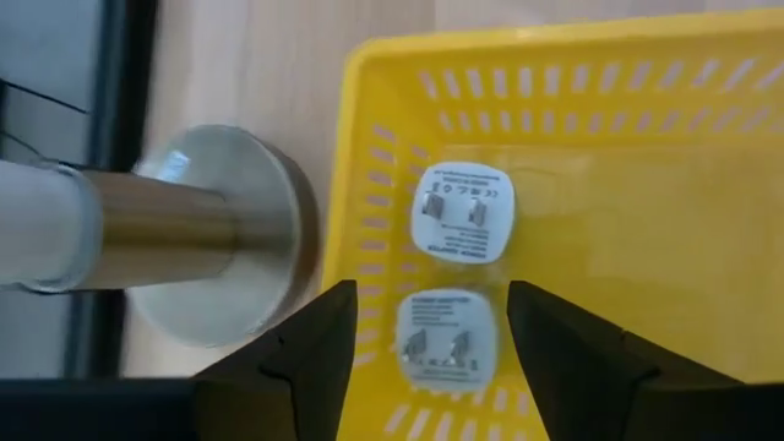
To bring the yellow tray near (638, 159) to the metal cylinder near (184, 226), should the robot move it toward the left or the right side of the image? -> Left.
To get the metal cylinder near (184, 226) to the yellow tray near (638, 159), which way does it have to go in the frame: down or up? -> Up.
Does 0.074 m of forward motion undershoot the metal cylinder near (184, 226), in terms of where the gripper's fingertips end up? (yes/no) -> No.
